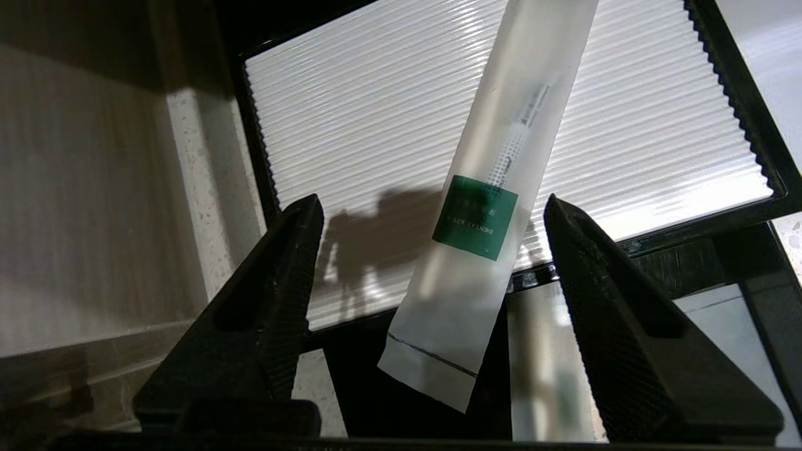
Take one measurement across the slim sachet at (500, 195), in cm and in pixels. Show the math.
Actual size: about 3.6 cm
Opposite edges: (447, 178), (532, 206)
Size in the image = sqrt((532 - 447)^2 + (206 - 178)^2) = 89 px
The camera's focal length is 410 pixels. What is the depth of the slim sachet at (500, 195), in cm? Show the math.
Distance from the camera = focal length * actual size / size in the image = 410 * 3.6 / 89 = 16.6 cm
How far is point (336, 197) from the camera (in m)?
0.19
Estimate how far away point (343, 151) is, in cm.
19.0
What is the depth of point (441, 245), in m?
0.17
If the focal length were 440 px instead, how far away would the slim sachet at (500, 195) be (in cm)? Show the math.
Distance from the camera = focal length * actual size / size in the image = 440 * 3.6 / 89 = 17.8 cm
